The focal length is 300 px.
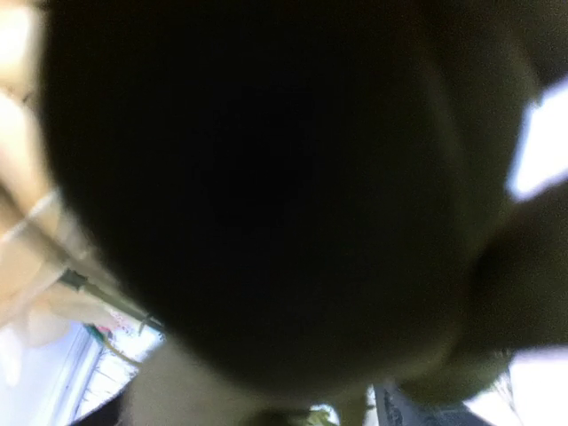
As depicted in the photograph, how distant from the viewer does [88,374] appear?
27.7cm

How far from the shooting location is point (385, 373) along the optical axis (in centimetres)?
5.3

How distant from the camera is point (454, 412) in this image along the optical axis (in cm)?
5.1

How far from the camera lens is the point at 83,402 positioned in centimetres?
25.2

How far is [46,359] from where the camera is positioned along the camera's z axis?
0.825 feet

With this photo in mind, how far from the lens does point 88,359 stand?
0.29 meters

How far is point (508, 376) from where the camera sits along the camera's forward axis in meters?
0.36

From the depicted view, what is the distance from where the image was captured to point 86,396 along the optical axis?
259 millimetres

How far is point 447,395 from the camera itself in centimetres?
5.6
